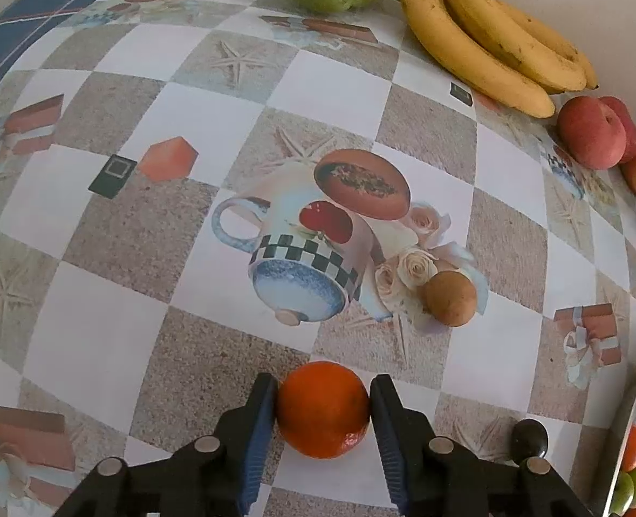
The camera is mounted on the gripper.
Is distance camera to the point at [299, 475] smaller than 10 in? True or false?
true
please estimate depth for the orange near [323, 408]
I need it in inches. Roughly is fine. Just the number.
4
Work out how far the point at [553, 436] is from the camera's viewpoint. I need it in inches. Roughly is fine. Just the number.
6
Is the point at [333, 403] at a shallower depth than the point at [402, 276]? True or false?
true
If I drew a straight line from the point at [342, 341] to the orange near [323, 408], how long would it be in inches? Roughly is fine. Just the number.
2
